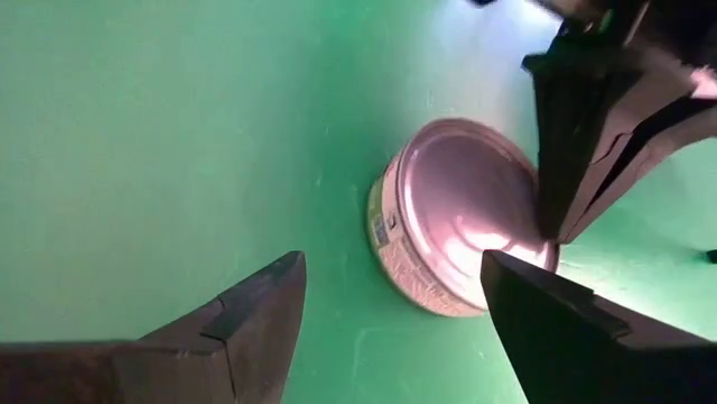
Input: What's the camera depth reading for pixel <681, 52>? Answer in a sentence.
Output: The estimated depth of pixel <681, 52> from the camera is 5.2 inches.
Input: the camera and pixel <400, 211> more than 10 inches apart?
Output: no
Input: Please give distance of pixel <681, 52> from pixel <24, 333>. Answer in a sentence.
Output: The 3D distance between pixel <681, 52> and pixel <24, 333> comes to 9.3 inches.
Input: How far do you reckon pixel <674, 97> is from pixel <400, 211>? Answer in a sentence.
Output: A string stretched from pixel <674, 97> to pixel <400, 211> would measure 4.6 inches.
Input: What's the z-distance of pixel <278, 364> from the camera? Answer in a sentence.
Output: In camera coordinates, pixel <278, 364> has a depth of 3.2 inches.
